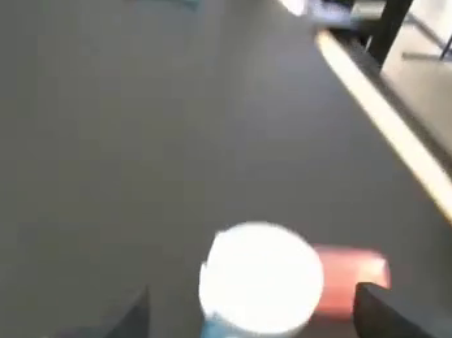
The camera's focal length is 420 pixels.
How much distance separates the camera from the teal bottle seen at 252,312?
Around 10.1 centimeters.
